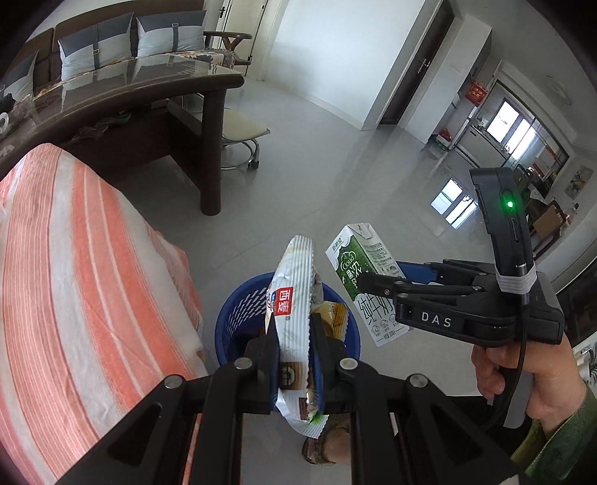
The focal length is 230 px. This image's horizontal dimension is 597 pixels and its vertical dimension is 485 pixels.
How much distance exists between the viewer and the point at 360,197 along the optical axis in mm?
1096

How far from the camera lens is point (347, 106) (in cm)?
170.2

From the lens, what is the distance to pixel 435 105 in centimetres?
197.5

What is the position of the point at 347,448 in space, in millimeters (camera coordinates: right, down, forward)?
(113, 406, 352)

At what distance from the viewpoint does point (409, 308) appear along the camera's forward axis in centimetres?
11.8

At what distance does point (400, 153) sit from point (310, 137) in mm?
976

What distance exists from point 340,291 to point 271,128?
1.115m

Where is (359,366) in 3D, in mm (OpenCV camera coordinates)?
(23, 39, 74)

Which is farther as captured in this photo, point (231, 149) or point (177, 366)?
point (231, 149)

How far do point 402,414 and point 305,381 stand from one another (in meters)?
0.044

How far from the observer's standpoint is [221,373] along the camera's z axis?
2.75 inches

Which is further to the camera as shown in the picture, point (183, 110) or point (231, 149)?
point (231, 149)

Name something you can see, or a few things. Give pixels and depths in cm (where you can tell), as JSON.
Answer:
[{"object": "crinkled snack wrapper", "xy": [293, 310], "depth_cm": 10.5}, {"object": "blue basket", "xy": [239, 317]}]

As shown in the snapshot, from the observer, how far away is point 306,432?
95 mm

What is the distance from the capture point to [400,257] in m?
0.930

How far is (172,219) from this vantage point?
689mm

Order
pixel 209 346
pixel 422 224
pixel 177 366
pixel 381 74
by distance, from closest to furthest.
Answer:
pixel 177 366 < pixel 209 346 < pixel 422 224 < pixel 381 74

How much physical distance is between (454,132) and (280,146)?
337.8 centimetres
